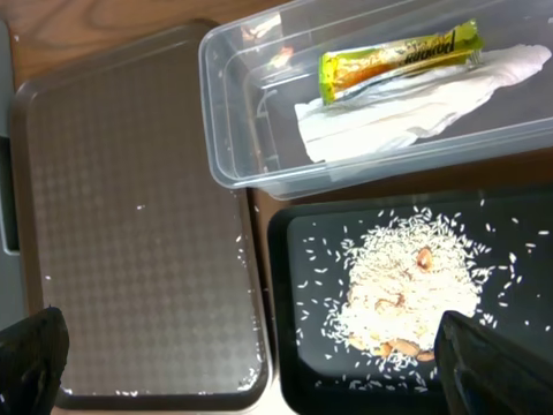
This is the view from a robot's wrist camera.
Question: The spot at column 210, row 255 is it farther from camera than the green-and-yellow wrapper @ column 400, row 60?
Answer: yes

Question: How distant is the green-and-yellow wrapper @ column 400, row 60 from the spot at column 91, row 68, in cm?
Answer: They're about 34.6 cm apart.

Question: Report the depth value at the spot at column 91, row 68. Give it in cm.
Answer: 43.1 cm from the camera.

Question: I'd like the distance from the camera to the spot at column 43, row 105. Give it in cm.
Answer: Approximately 44.7 cm.

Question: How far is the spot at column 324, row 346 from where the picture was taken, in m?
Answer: Depth: 0.361 m.

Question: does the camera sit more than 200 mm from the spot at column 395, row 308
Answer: yes

